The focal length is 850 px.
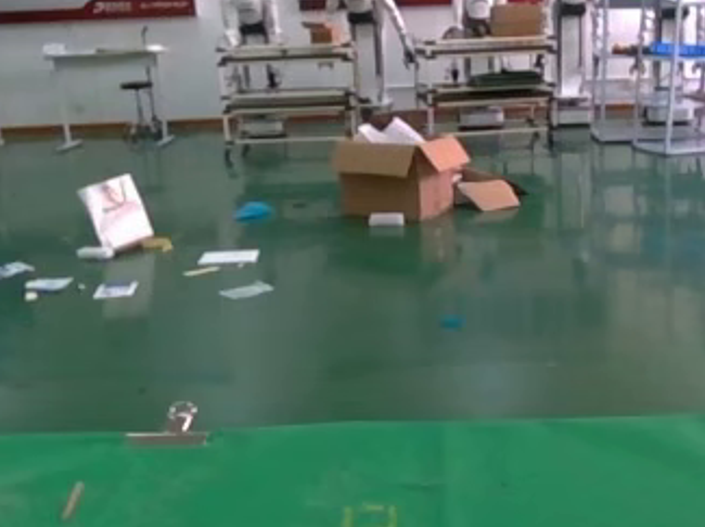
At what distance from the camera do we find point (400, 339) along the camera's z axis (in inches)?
124.49

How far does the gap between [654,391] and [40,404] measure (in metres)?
1.954

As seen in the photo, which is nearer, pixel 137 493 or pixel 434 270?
pixel 137 493

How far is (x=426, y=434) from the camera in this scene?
2.476 ft

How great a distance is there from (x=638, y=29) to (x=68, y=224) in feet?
15.641

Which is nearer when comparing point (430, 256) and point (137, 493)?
point (137, 493)

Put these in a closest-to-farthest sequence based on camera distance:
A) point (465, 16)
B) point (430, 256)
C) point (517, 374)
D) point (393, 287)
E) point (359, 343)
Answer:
point (517, 374), point (359, 343), point (393, 287), point (430, 256), point (465, 16)

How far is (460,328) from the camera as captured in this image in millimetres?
3251

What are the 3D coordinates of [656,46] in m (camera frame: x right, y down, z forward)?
(2.355, -1.685, 6.401)

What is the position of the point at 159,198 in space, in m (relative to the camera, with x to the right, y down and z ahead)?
(-1.202, -0.408, 5.496)

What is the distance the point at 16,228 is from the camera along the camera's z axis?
491.0cm

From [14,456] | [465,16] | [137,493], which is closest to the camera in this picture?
[137,493]

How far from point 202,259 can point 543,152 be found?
3.316 m

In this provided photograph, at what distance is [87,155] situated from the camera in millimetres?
7039

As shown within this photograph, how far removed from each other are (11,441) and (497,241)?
12.171ft

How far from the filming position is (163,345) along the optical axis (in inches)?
126.57

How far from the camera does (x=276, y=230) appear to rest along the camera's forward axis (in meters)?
4.704

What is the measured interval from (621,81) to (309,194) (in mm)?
3309

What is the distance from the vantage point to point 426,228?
4625 millimetres

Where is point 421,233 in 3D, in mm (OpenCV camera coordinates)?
(376, -161, 4536)

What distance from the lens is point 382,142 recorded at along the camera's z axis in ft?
14.244

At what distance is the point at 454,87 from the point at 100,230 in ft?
11.627

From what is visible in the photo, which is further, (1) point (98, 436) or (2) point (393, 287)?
(2) point (393, 287)
